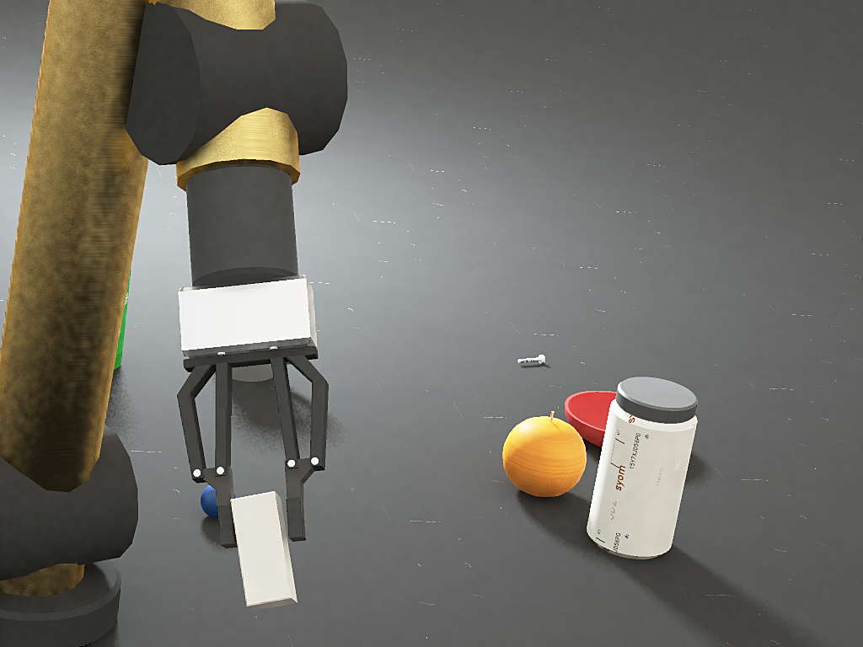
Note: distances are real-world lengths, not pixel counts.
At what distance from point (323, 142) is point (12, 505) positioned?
0.349m

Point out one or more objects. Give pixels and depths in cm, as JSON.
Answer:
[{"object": "jar", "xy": [642, 467], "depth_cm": 181.3}]

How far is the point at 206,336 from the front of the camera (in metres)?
1.354

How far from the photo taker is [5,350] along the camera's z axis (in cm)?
150.1

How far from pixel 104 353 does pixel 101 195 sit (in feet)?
0.424

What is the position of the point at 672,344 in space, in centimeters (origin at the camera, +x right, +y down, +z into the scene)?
(27.1, 2.4, 237.4)

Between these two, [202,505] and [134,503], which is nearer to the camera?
[134,503]

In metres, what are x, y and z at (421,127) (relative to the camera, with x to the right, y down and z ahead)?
(-0.014, -0.286, 3.079)

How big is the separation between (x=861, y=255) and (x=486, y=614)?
1255 millimetres

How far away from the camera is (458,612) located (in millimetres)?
1710

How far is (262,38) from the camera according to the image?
137.1 centimetres

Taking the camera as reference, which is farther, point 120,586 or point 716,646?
point 716,646

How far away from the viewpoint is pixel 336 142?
293.9 centimetres

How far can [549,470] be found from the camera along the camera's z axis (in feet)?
6.244

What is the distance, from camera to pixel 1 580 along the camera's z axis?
5.059 feet

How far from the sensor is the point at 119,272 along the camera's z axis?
1475 mm

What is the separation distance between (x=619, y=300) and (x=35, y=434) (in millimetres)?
1110

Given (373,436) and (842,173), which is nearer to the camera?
(373,436)
